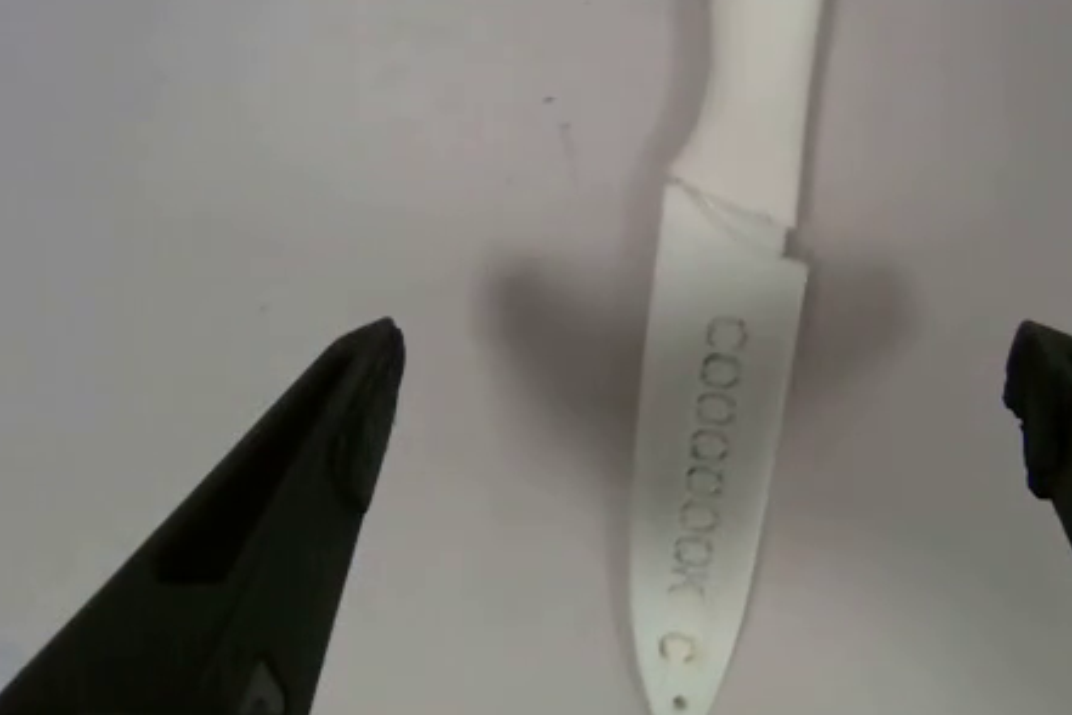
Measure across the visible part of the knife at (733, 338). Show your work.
Actual span: about 2.8 cm
Endpoints: (646, 328), (794, 346)
Apparent span = sqrt((794 - 646)^2 + (346 - 328)^2) = 149 px
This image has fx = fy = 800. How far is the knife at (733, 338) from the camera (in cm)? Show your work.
Distance from the camera = focal length * actual span / apparent span = 800 * 2.8 / 149 = 15.0 cm
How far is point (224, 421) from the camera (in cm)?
16.9
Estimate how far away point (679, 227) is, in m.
0.145
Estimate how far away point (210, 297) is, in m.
0.162
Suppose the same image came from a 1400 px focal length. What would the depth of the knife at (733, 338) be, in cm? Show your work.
Distance from the camera = focal length * actual span / apparent span = 1400 * 2.8 / 149 = 26.3 cm
